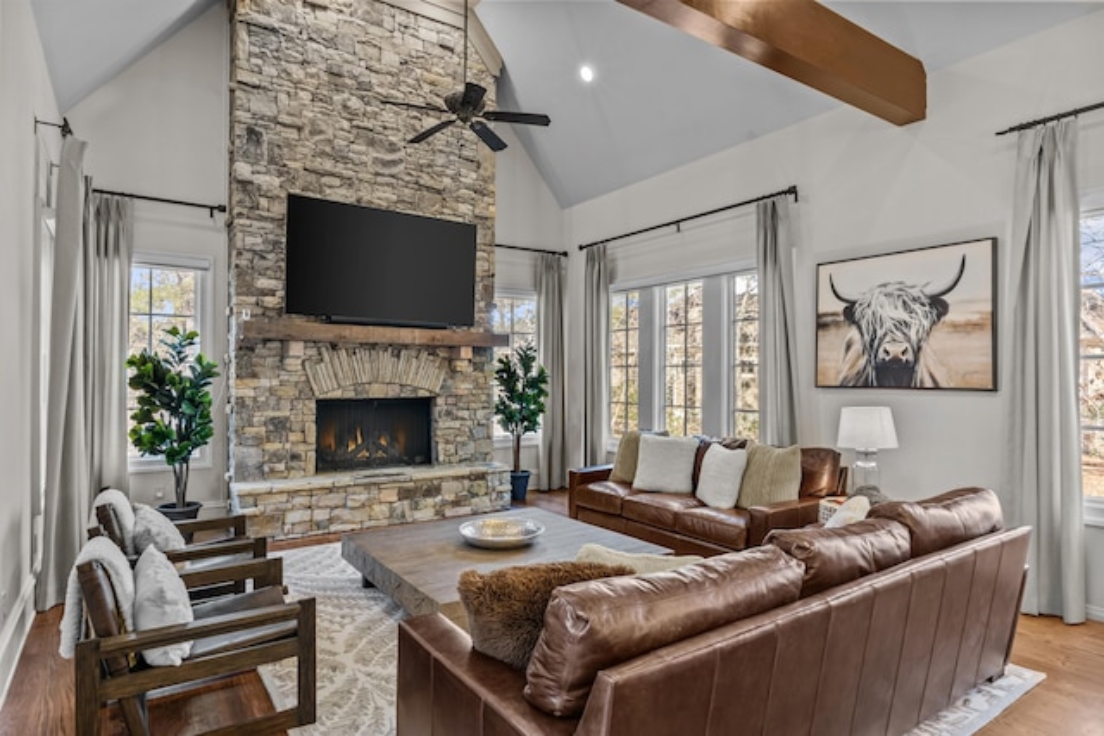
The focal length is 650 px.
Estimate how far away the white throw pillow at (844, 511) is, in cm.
277.3
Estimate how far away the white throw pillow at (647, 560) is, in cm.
198.4
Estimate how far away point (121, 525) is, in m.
2.988
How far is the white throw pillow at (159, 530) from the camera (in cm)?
308.2
